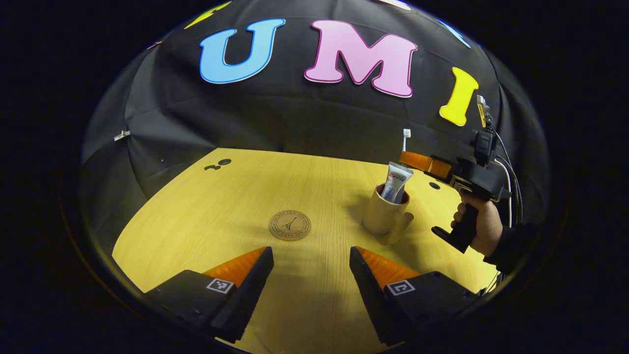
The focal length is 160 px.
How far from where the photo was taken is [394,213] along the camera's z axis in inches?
10.46

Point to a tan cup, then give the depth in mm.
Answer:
[381, 214], 280 mm

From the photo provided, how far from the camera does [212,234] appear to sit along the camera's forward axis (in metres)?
0.27

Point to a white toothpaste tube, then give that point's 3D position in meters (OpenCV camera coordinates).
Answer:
(396, 183), at (0.143, 0.002, 0.249)

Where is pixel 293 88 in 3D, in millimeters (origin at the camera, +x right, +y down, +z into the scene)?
(-66, -334, 408)

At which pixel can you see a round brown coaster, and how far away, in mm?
[290,225], 319 mm

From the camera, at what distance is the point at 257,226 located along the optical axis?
308 mm

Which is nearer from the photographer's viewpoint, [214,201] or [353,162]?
[214,201]

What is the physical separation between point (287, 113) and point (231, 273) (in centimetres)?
52.1

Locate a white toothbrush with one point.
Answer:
(406, 139)

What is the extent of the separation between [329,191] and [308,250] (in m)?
0.20

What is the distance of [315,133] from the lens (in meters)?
0.53

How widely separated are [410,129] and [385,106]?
0.14 meters

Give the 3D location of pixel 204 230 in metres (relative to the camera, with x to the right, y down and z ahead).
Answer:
(-0.241, 0.120, 0.270)

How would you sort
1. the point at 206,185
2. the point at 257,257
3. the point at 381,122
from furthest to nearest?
the point at 381,122
the point at 206,185
the point at 257,257

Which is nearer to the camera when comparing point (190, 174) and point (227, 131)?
point (190, 174)

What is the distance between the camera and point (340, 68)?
35.1 cm

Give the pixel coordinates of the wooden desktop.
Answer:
[221,206]

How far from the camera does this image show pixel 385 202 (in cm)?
26.3

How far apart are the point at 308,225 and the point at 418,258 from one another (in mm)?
263

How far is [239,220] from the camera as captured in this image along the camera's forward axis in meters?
0.32

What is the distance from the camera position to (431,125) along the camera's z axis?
1.428 feet
